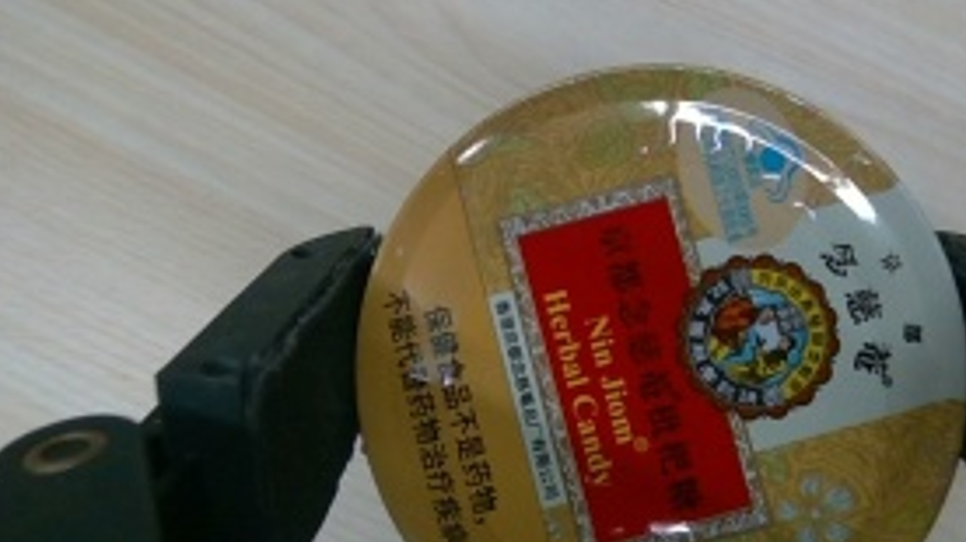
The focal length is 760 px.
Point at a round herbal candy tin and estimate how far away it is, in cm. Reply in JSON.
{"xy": [663, 337], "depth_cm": 7.9}
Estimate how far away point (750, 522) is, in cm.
7.7
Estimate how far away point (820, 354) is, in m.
0.078
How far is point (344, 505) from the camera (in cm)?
15.0
